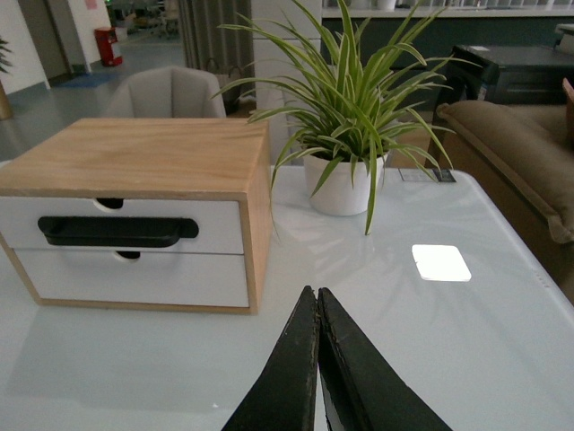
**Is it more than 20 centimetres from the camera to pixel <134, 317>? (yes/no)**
Yes.

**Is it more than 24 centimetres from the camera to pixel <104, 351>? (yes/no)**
Yes.

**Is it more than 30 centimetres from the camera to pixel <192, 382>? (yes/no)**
Yes.

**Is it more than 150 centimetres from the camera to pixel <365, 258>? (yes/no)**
No.

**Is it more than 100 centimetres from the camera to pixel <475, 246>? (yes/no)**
No.

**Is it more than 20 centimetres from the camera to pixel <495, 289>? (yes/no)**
Yes.

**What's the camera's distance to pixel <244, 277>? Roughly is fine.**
49 centimetres.

